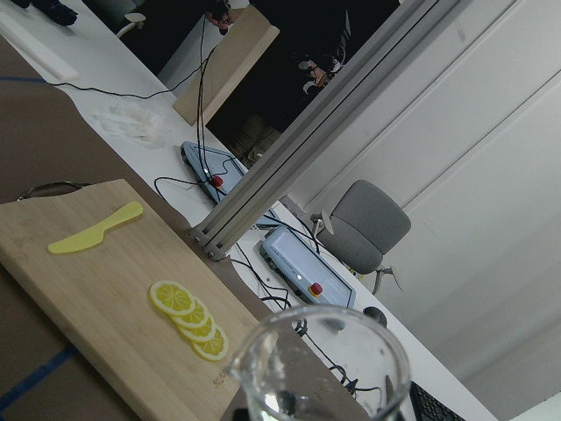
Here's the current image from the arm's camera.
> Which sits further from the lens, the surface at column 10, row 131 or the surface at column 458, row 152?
The surface at column 458, row 152.
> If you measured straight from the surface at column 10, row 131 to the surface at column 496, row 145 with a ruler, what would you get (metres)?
Approx. 2.3 meters.
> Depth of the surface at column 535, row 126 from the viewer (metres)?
Approx. 2.2 meters.
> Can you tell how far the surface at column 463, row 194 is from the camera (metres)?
Approx. 2.4 meters.
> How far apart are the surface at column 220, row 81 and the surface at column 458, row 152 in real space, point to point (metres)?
Approx. 1.6 meters.
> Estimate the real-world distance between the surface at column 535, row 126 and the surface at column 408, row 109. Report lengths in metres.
Approx. 0.7 meters.
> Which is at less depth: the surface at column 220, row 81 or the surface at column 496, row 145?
The surface at column 220, row 81.
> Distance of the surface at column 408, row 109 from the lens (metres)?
Approx. 2.3 meters.
